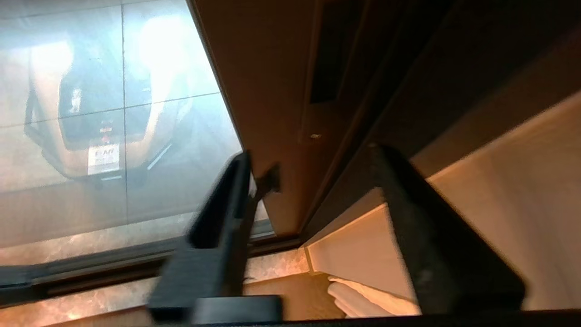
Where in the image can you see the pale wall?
(499, 190)

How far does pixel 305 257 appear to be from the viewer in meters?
1.122

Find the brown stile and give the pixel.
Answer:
(263,90)
